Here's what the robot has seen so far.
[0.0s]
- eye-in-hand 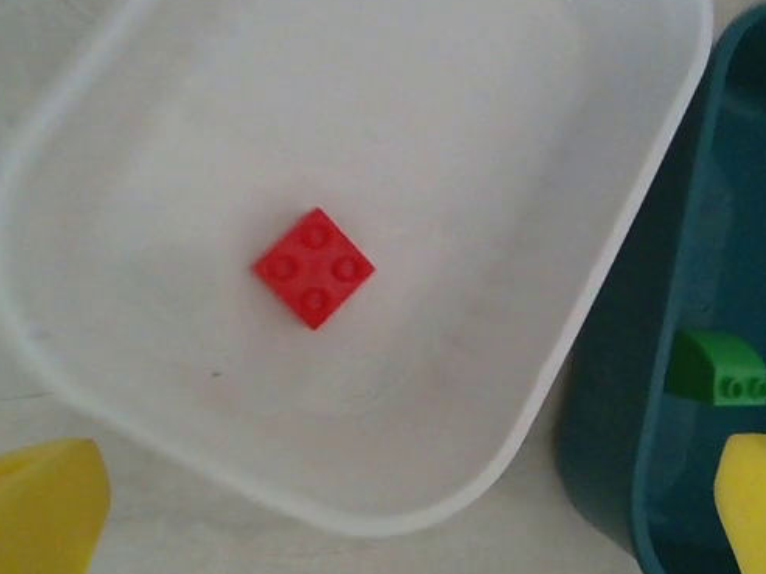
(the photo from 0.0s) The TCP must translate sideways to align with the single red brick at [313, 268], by 1.3 inches to the left.
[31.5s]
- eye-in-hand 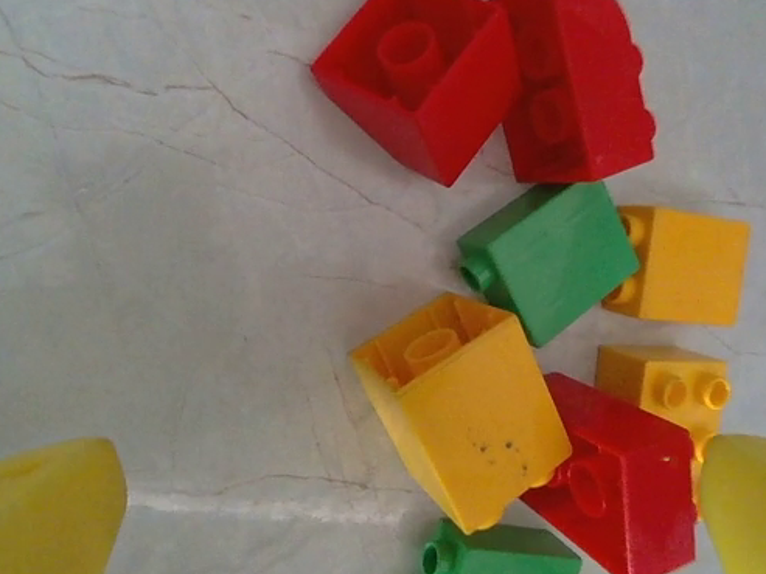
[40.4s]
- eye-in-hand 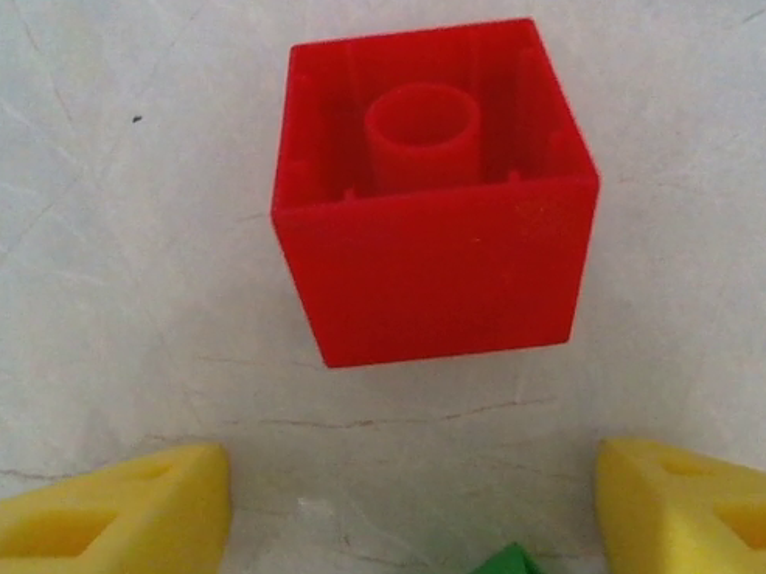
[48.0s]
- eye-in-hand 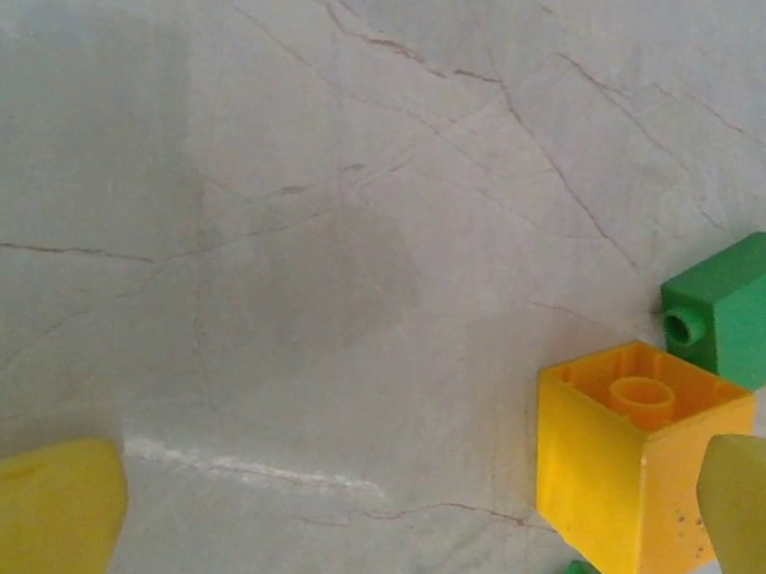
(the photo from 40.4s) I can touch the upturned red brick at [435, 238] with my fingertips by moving 0.1 inches to the right, 1.8 inches up and 0.5 inches back.
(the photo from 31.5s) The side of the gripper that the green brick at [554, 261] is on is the right.
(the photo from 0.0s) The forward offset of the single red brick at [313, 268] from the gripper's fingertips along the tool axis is 4.9 inches.
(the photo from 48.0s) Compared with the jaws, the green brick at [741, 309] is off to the right.
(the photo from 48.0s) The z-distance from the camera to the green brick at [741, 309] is 5.6 inches.
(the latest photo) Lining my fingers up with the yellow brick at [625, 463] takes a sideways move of 1.7 inches to the right.
